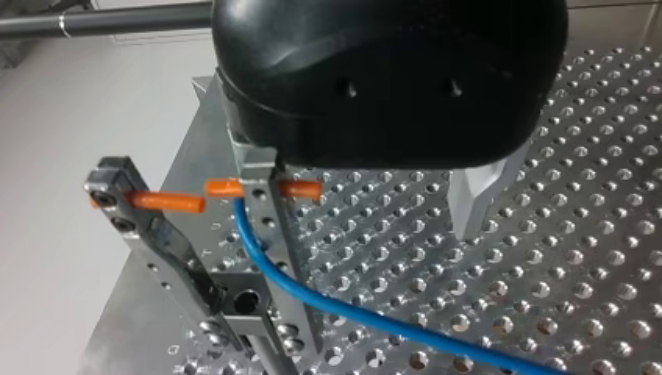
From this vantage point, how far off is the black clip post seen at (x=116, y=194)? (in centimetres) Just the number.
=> 8
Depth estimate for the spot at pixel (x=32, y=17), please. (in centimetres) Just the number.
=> 60
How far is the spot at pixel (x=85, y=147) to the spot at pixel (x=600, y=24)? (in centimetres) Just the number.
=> 149
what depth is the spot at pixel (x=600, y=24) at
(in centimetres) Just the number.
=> 39
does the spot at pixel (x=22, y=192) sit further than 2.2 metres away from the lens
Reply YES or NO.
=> NO
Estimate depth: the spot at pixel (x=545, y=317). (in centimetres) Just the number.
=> 23
